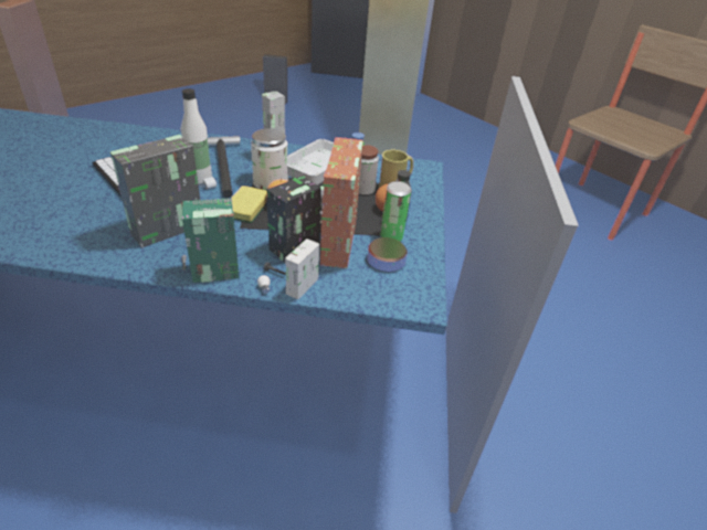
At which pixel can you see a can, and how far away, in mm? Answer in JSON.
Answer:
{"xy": [387, 254], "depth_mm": 1065}

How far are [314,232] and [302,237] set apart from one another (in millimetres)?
33

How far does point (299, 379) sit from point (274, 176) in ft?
2.445

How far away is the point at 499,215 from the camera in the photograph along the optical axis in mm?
1250

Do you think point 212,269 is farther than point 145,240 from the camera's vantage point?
No

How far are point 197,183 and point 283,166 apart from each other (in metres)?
0.249

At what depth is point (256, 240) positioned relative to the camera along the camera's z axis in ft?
3.709

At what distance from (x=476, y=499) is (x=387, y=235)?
81.7 centimetres

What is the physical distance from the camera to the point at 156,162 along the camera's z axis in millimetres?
999

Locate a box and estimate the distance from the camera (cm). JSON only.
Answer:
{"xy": [340, 202], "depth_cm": 97.2}

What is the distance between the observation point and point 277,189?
3.310ft

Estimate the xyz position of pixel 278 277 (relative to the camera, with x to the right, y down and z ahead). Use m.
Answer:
(-0.154, 0.026, 1.036)

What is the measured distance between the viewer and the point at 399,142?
7.834 feet

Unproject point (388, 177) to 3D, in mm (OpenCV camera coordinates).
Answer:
(87, -221, 1267)

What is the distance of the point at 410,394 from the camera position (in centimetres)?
167.6

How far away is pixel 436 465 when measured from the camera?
1.486 m

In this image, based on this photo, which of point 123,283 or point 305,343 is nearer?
point 123,283

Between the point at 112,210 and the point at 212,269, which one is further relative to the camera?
the point at 112,210

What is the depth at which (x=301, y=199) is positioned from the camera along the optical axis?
1002mm
